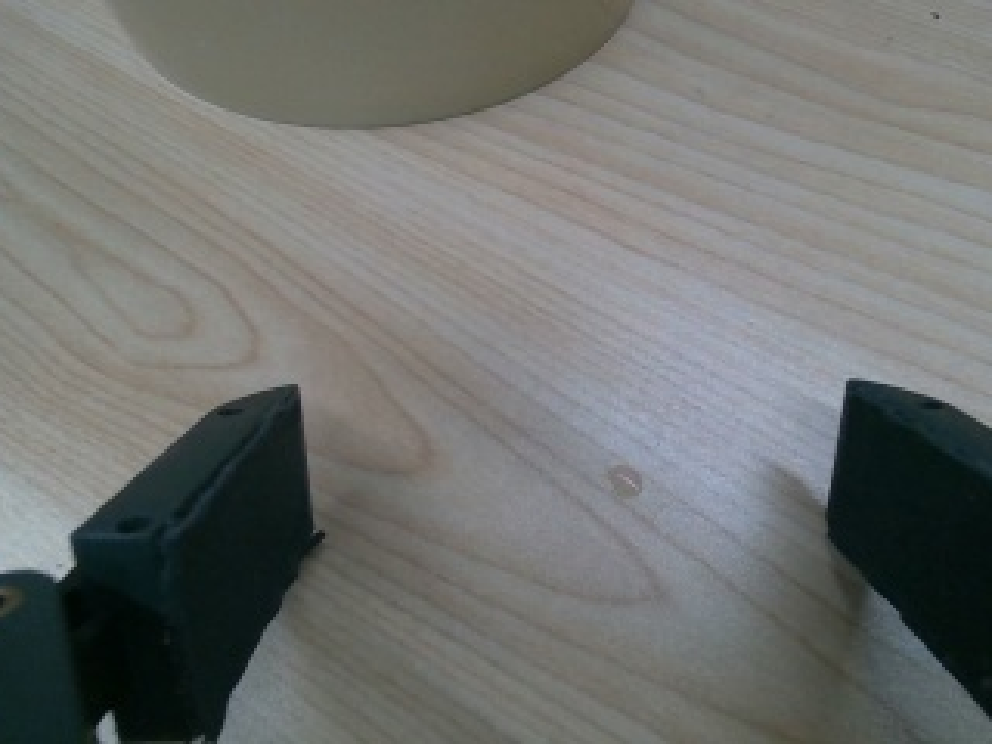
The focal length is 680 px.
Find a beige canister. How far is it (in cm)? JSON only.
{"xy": [323, 63], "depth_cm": 13.0}
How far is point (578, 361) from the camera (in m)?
0.116
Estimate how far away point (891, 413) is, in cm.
7.8
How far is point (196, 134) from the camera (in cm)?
14.3
